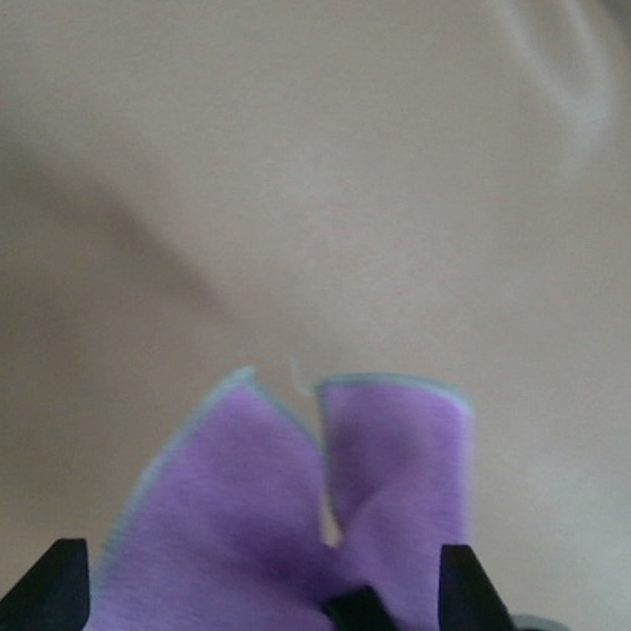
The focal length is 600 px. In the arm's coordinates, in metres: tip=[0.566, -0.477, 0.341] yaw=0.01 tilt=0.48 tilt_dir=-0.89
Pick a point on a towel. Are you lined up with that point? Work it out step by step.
Towel: pixel (252, 513)
Spot straight below the gripper: (210, 422)
Gap right in the picture ≈ 0.009 m
Gap up in the picture ≈ -0.024 m
Picture right, in the arm's axes = (cos(yaw), sin(yaw)) = (cos(0.01), sin(0.01)) = (1.000, 0.010)
Picture up, in the arm's axes = (-sin(yaw), cos(yaw)) = (-0.010, 1.000)
Move = gap right × picture right + gap up × picture up = 0.009 × (1.000, 0.010) + (-0.024) × (-0.010, 1.000) = (0.009, -0.024) m
New position = tip + move = (0.566, -0.477) + (0.009, -0.024) = (0.575, -0.501) m
Distance to move = √(0.009² + (-0.024)²) = 0.026 m
Lined up (within 0.02 m)? 0.026 ≥ 0.02, so no
